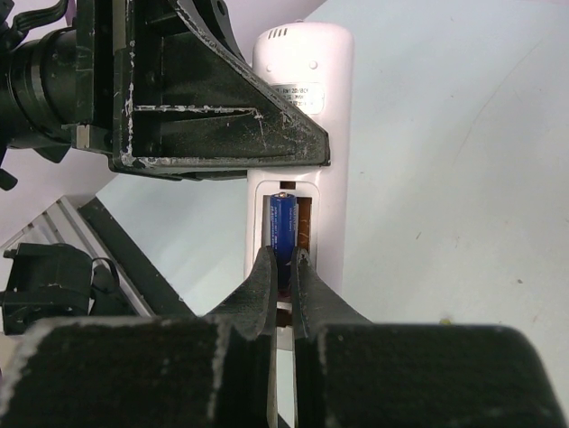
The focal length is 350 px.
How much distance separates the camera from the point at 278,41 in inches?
5.91

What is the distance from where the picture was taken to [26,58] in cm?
18.0

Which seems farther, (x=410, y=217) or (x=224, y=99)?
(x=410, y=217)

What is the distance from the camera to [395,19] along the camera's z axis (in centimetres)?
62.6

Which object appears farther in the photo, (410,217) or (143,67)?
(410,217)

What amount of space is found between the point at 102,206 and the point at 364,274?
452mm

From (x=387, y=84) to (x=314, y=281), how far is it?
0.51 m

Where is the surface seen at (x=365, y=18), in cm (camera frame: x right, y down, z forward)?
(15.2, -36.5, 65.5)

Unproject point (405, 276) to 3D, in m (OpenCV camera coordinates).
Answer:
(0.128, 0.066, 0.370)

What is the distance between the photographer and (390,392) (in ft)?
0.10

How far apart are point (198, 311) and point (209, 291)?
28 millimetres

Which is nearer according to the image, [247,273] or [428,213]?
[247,273]

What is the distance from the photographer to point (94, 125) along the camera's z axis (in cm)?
15.0

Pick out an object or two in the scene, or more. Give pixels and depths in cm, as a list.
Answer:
- remote (329, 107): 14.9 cm
- purple-blue battery (285, 225): 14.1 cm

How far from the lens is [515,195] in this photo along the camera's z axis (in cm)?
38.4

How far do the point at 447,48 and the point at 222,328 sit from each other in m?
0.63

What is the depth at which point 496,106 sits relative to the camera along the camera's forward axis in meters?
0.46

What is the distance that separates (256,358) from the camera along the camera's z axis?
0.05 meters
